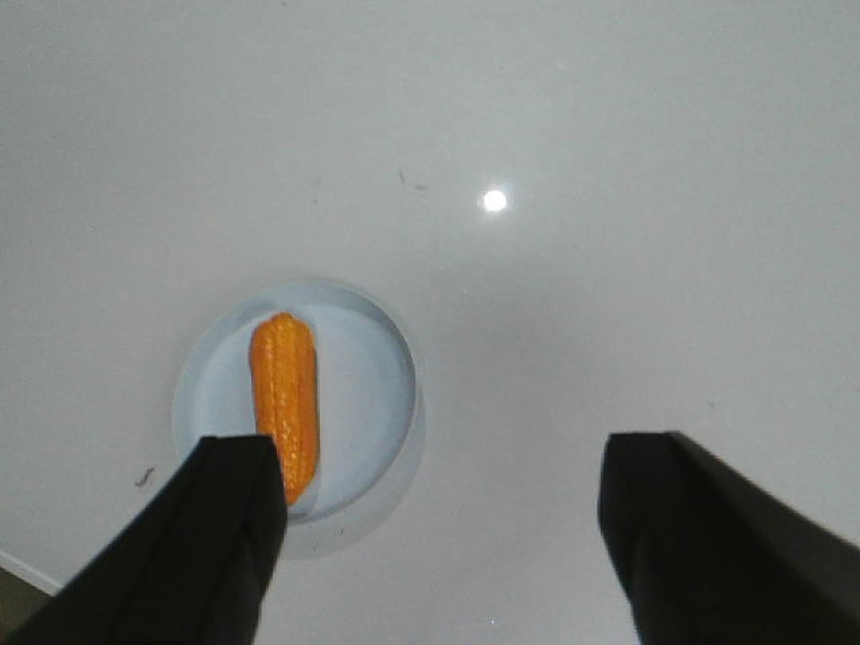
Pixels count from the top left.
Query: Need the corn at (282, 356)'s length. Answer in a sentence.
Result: That's around 13.0 cm.
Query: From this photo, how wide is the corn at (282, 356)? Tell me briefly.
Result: 4.2 cm wide.
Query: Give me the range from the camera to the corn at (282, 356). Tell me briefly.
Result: 46.8 cm from the camera.
